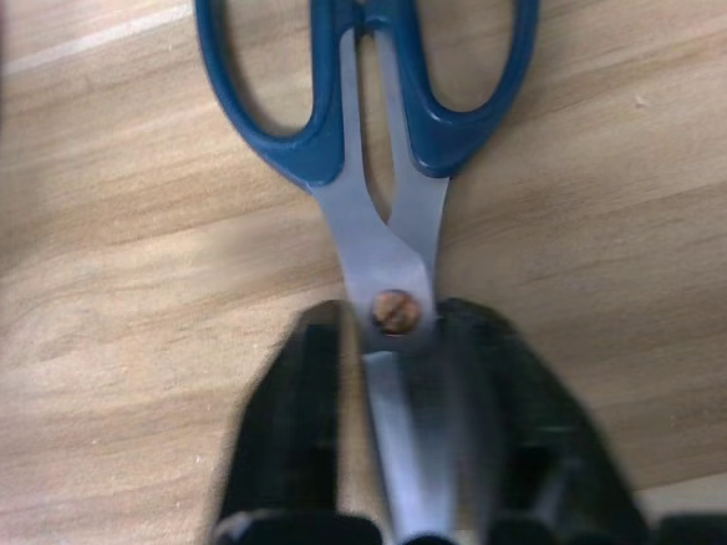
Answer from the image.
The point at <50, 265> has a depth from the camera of 130 mm.
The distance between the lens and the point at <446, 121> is 112 mm.
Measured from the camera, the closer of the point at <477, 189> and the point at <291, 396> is the point at <291, 396>.
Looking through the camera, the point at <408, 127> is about 114 mm away.
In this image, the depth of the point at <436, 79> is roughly 120 mm.
